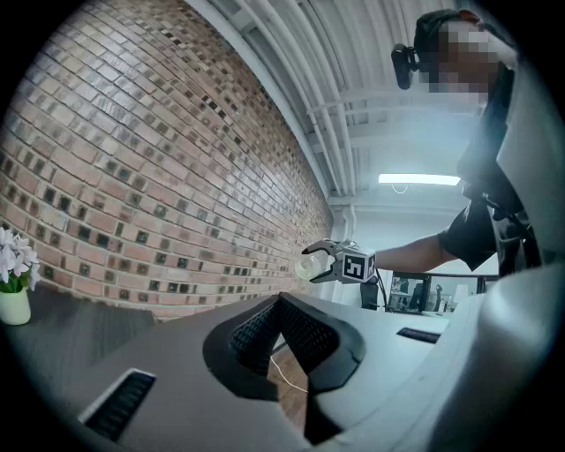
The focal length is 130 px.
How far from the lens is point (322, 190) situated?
2.188 metres

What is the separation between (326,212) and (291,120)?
1731 mm

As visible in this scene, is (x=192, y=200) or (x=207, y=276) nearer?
(x=192, y=200)

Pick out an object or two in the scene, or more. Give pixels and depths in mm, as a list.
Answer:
- cup [309,266]: 405 mm

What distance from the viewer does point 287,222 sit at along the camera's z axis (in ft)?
4.106

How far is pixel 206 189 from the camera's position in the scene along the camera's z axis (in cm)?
58.3

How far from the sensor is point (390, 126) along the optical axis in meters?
1.149

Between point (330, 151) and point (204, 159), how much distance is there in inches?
67.34

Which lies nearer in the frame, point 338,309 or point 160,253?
point 338,309

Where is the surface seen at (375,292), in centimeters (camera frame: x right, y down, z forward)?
(164.4, 121.5, 190.5)

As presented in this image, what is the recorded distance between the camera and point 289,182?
1234 mm

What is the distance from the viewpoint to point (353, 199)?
229.1cm

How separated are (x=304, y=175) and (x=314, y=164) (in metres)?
0.430

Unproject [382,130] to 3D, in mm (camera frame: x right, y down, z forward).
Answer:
(1234, -1149, 1199)

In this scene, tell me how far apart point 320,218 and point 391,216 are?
1.702 meters

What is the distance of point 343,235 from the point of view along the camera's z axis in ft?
8.768

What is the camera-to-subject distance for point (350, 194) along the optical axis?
232.9 cm

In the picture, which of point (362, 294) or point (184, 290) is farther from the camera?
point (362, 294)
